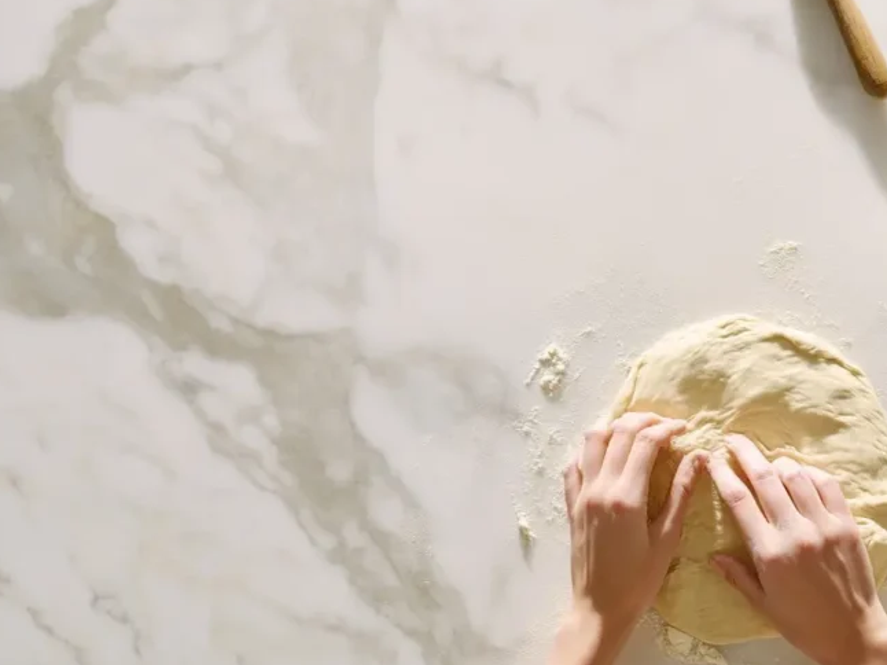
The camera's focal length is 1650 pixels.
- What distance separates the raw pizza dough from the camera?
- Somewhere near 1163 mm.
